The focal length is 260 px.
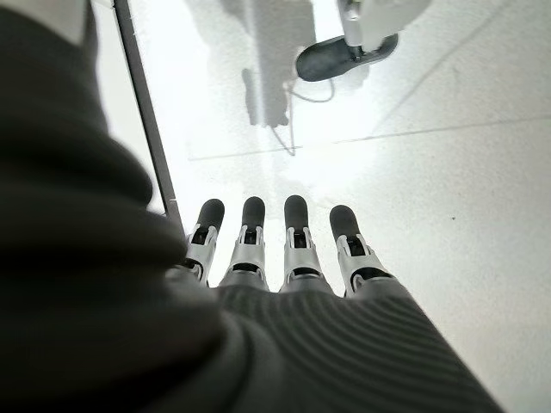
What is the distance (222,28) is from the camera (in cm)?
49.0

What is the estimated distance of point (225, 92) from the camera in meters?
0.524

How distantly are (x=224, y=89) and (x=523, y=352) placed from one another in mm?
886

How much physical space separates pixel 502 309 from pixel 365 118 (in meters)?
0.510

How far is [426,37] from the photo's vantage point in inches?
17.08

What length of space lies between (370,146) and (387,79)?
12.0 centimetres

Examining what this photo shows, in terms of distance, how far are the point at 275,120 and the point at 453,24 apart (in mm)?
334

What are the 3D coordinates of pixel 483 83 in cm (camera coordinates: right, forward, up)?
(40.3, 44.1, 21.9)

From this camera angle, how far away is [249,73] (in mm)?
504

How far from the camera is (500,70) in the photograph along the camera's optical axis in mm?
431

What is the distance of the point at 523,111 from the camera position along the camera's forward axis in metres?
0.443

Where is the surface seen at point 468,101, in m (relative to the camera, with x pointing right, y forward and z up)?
(0.384, 0.451, 0.192)

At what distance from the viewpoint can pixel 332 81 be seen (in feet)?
1.574

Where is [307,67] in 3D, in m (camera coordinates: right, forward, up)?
(0.096, 0.454, 0.251)

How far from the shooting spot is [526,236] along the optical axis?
0.495 meters

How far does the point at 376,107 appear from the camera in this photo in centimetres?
47.8

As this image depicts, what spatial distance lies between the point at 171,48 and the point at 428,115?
511mm

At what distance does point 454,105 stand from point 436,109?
30 mm
